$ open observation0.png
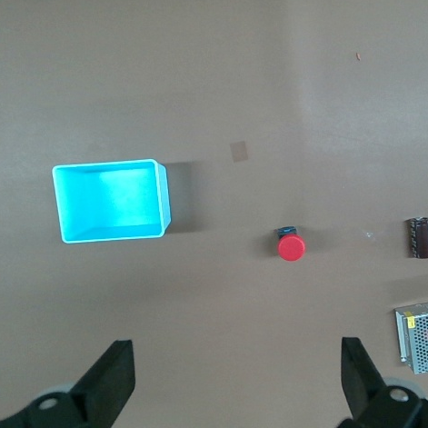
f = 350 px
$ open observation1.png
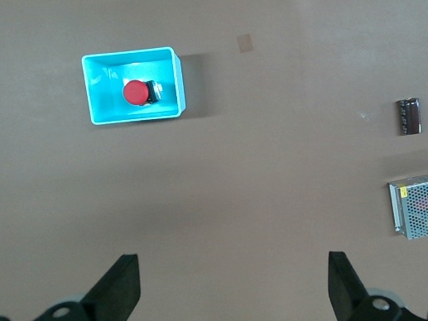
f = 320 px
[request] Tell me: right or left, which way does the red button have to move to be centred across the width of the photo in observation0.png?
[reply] left
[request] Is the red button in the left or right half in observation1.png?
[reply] left
